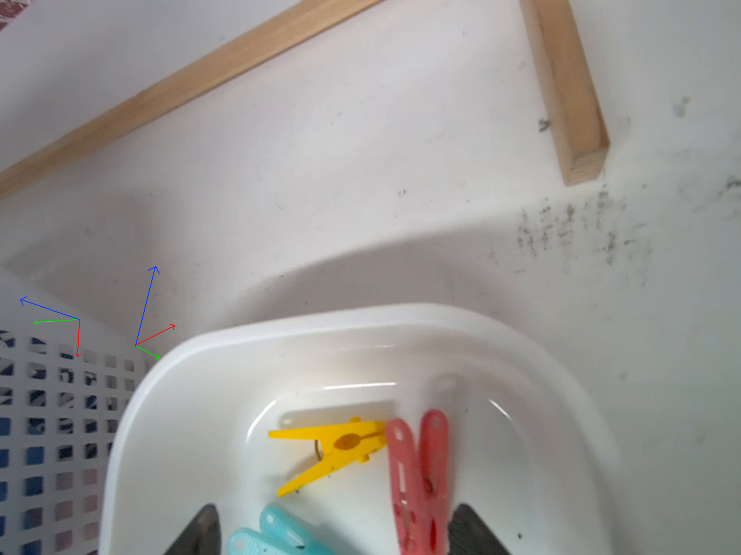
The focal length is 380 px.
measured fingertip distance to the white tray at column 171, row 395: 0.081 m.
